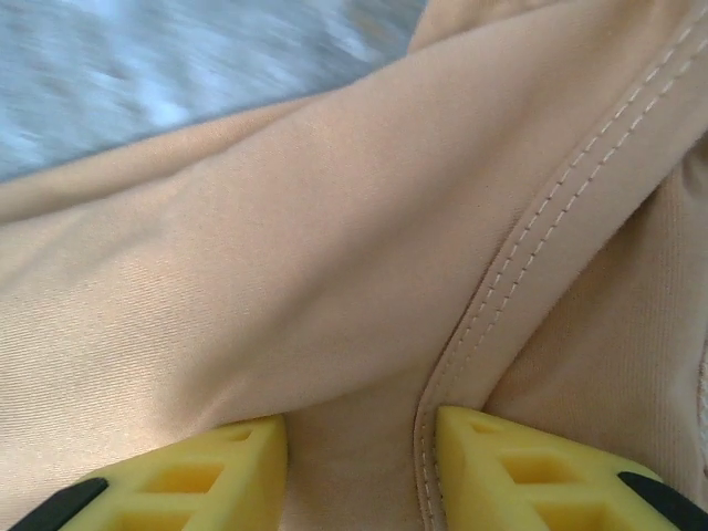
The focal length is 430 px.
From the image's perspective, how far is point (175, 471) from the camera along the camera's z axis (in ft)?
0.233

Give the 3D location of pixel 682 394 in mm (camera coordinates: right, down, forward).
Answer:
(62, 24, 81)

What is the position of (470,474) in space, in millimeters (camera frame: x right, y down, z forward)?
(18, 33, 68)

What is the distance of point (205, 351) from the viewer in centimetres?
8.5

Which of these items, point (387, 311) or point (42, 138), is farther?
point (42, 138)

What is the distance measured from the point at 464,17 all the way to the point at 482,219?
0.147 ft

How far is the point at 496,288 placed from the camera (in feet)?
0.276

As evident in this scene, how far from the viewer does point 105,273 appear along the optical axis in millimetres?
91

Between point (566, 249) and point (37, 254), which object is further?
point (37, 254)

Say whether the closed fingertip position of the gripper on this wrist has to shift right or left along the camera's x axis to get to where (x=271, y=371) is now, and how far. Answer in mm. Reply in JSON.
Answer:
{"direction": "left", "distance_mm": 18}

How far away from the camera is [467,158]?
3.26 inches

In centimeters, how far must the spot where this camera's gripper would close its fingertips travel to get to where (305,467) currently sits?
1.6

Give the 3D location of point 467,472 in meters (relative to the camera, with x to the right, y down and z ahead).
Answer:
(0.018, 0.034, 0.071)

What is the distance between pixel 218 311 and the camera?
8.5cm

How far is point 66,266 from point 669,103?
0.127 meters

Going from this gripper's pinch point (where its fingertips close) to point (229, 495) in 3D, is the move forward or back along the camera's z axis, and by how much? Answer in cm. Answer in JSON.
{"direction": "back", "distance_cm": 3.3}

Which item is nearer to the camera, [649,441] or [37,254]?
[649,441]

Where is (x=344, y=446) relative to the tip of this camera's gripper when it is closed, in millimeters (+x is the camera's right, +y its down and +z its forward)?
(-3, 4, 1)

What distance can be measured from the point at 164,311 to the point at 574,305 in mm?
84

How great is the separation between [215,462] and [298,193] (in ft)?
0.166

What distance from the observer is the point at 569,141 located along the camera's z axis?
0.082 meters

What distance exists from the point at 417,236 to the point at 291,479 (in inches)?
2.43

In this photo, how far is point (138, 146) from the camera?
11.1 cm

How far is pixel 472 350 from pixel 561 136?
0.045m

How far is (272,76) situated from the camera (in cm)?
10.3
